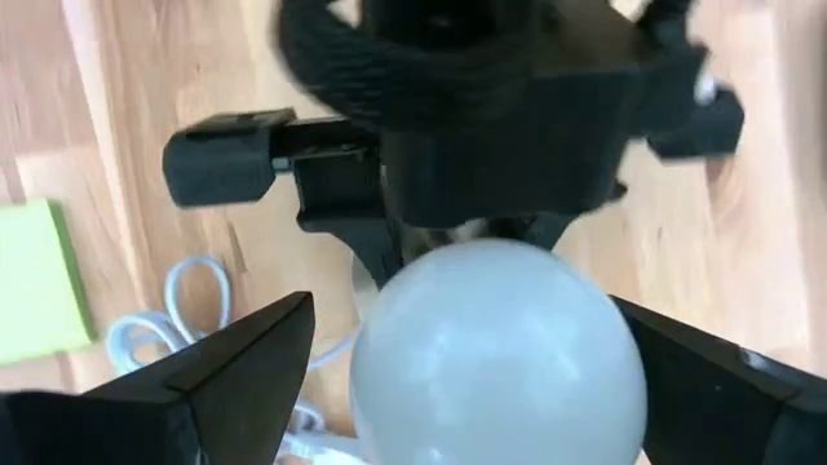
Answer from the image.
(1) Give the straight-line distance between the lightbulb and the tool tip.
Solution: 3.8 cm
